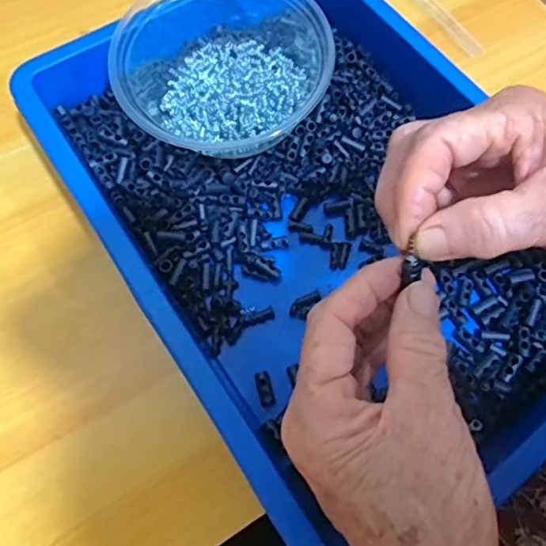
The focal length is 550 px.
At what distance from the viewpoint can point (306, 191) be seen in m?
0.380

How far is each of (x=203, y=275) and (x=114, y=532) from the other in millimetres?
147

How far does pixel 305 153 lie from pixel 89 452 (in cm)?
22.7

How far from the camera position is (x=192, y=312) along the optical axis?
35.7cm

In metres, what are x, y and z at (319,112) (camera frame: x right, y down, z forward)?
(0.034, -0.116, 0.389)

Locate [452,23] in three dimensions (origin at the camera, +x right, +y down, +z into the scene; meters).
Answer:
(0.153, -0.213, 0.438)

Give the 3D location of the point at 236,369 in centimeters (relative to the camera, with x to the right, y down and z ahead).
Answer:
(-2.0, 5.6, 34.9)

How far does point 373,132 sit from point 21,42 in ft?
0.953

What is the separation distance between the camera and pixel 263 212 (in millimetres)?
376

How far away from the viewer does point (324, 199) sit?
380 mm

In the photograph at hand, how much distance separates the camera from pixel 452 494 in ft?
0.628

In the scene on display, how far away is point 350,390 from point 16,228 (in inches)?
11.05

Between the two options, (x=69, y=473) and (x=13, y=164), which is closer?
(x=69, y=473)

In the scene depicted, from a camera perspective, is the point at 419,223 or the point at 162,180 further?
the point at 162,180

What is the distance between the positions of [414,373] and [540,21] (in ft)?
1.267

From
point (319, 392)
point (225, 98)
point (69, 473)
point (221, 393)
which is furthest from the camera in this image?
point (225, 98)

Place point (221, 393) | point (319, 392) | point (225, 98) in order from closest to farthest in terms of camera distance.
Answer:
1. point (319, 392)
2. point (221, 393)
3. point (225, 98)

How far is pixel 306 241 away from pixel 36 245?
18.2cm

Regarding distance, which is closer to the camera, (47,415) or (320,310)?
(320,310)

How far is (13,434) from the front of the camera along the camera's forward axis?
1.135ft

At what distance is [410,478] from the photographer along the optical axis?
195mm

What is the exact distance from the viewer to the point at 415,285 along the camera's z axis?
0.756 ft

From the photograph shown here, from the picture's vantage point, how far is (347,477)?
7.90 inches
